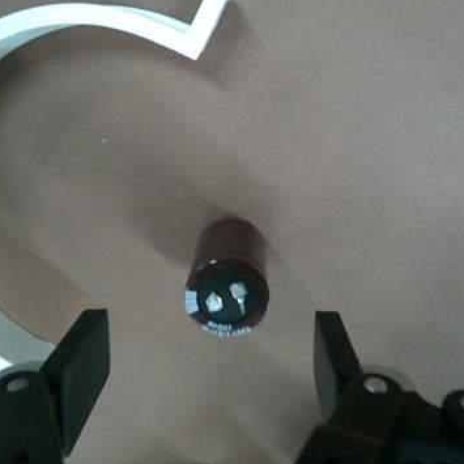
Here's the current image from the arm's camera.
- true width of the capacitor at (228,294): 1.0 in
